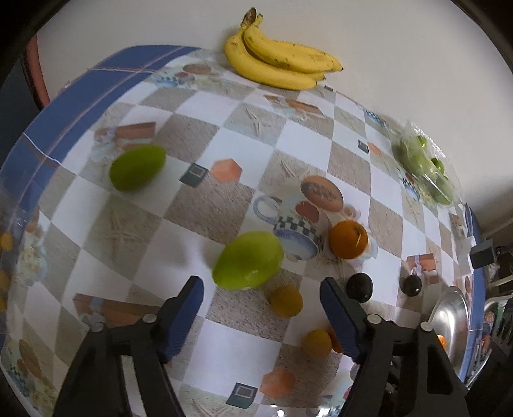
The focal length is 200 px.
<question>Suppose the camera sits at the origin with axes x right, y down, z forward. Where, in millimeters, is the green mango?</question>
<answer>-8, 23, 128</answer>
